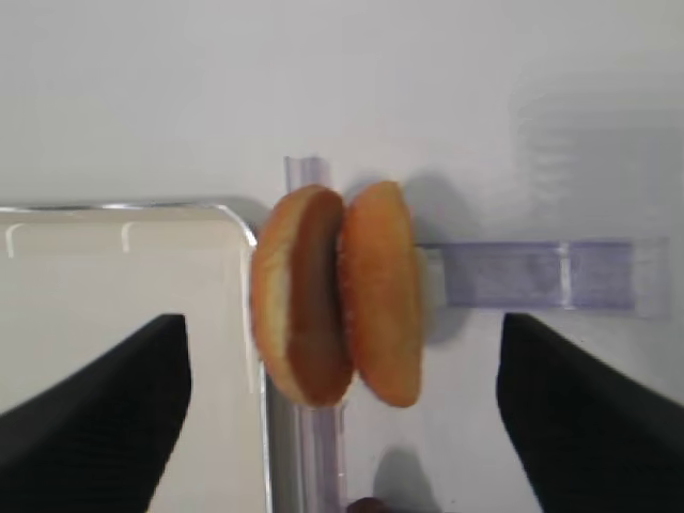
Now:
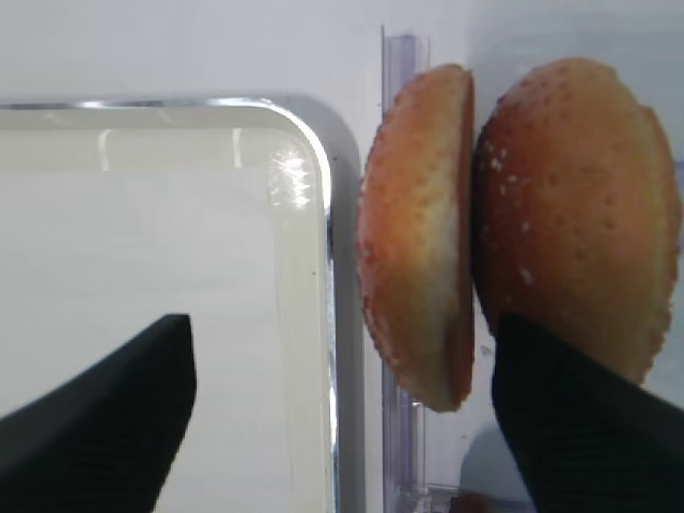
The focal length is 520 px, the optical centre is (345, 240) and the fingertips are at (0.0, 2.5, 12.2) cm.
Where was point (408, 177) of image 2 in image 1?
[264, 255]
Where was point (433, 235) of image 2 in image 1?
[274, 287]
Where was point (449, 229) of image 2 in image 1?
[283, 283]
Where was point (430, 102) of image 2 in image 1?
[284, 210]
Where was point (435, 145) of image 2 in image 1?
[280, 236]
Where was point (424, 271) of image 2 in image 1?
[270, 307]
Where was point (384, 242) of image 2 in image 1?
[257, 293]
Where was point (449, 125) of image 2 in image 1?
[290, 224]
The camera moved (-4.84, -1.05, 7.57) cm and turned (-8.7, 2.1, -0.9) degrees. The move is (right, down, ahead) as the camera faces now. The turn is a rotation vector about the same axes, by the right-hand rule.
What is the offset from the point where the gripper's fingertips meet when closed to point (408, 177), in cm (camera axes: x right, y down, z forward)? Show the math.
In image 1: (264, 255)
Lens distortion: small
Corrected for the turn = (264, 255) rotated by (8.7, -2.1, 0.9) degrees = (244, 174)
Parallax in x = 244 - 408 = -164 px
Pixels from centre = 244 - 345 = -101 px
Depth = (focal length * move right - pixels from centre * move ahead) / parallax = (520 * (-4.84) - (-101) * 7.57) / (-164) = (-2516.8 - (-764.57)) / (-164) = -1752.23 / (-164) = 10.7 cm
Right of the camera = (x - centre x) * depth / focal length = (408 - 345) * 10.7 / 520 = 1.3 cm
Down from the camera = (y - centre y) * depth / focal length = (177 - 240) * 10.7 / 520 = -1.3 cm
From the fingertips = (right, down, depth) - fingertips = (1.3, -1.3, 10.7) - (0.0, 2.5, 12.2) = (1.3, -3.8, -1.5) cm
Is that point where the fingertips would close? no
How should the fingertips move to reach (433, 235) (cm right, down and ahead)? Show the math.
In image 1: (274, 287)
Lens distortion: small
Corrected for the turn = (274, 287) rotated by (8.7, -2.1, 0.9) degrees = (254, 207)
Parallax in x = 254 - 433 = -179 px
Pixels from centre = 254 - 345 = -91 px
Depth = (focal length * move right - pixels from centre * move ahead) / parallax = (520 * (-4.84) - (-91) * 7.57) / (-179) = (-2516.8 - (-688.87)) / (-179) = -1827.93 / (-179) = 10.2 cm
Right of the camera = (x - centre x) * depth / focal length = (433 - 345) * 10.2 / 520 = 1.7 cm
Down from the camera = (y - centre y) * depth / focal length = (235 - 240) * 10.2 / 520 = -0.1 cm
From the fingertips = (right, down, depth) - fingertips = (1.7, -0.1, 10.2) - (0.0, 2.5, 12.2) = (1.7, -2.6, -2.0) cm
Is that point where the fingertips would close? no
